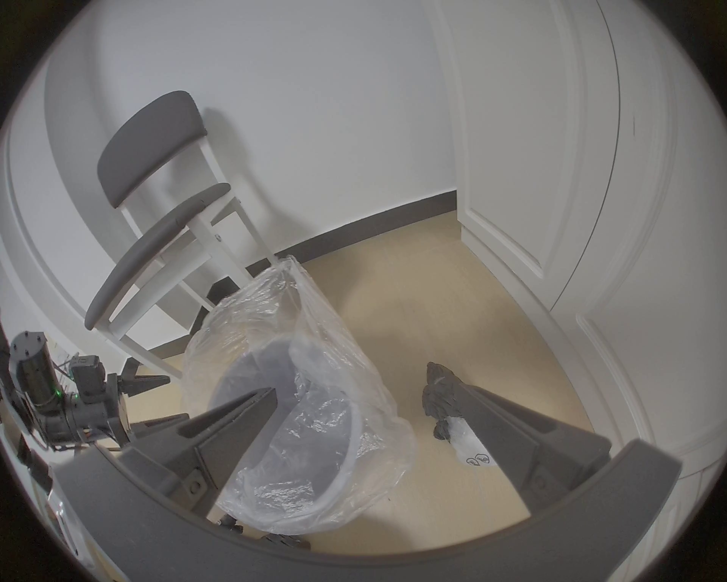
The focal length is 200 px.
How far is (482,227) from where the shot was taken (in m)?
0.456

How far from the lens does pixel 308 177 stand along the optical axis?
60.0 cm

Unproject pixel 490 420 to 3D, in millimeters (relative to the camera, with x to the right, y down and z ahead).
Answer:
(50, 51, 60)

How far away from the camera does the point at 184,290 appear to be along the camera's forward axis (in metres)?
0.632

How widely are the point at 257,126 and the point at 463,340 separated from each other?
2.746 ft

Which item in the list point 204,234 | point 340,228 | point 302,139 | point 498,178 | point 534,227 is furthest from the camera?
point 340,228

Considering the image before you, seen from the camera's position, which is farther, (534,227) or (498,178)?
(498,178)

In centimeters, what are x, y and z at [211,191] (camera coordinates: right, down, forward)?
(-28.8, -18.8, 29.0)

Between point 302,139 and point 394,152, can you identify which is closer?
point 302,139

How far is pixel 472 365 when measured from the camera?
0.374 meters

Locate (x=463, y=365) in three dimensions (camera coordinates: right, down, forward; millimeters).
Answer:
(216, 160, 380)

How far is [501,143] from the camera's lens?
0.873 feet

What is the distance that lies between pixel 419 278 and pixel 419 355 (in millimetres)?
245

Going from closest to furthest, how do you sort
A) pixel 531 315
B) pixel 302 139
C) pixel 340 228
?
pixel 531 315 < pixel 302 139 < pixel 340 228

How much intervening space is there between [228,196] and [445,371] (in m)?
0.633

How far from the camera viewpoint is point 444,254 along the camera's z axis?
2.028ft

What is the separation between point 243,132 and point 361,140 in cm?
38.0

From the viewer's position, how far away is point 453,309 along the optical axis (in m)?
0.477

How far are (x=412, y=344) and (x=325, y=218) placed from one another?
552 millimetres

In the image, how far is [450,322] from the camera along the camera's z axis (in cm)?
45.8

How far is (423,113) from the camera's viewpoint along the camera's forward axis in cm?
50.1

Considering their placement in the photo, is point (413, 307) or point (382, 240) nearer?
point (413, 307)

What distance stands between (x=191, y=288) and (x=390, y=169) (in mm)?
844
